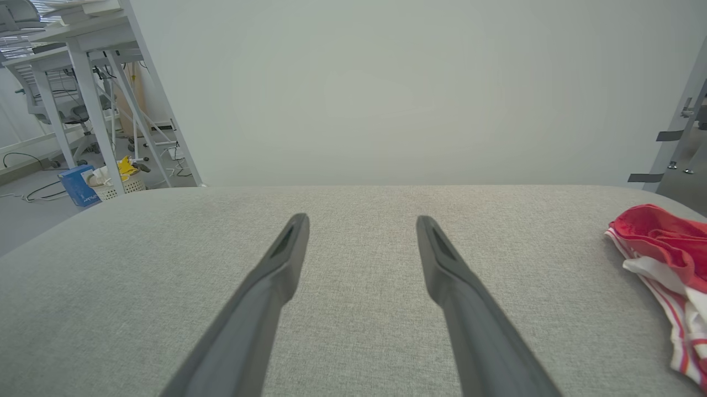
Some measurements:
Question: Checking: how far is point <341, 325> from my camera right now? (Unit: centimetres) Reply in plain English.
Answer: Maybe 23.2 centimetres.

Question: How far does the camera sit from point <89, 97>? (Unit: centimetres) Reply in plain English.
Answer: The camera is 100.2 centimetres from point <89, 97>.

Question: Please report the distance between the lens and point <539, 338>. (Unit: centimetres) Reply in plain English.
Answer: It's 20.4 centimetres away.

Question: Depth of point <349, 290> from the viewer? (Unit: centimetres) Reply in plain English.
Answer: I'd say 26.2 centimetres.

Question: For this image, is the camera closer to point <560, 58> or not, when compared with point <394, 355>? Reply YES or NO.
Answer: NO

Question: what is distance of point <270, 17> to the camera
(Unit: centimetres) Reply in plain English.
Answer: Maybe 58.0 centimetres.

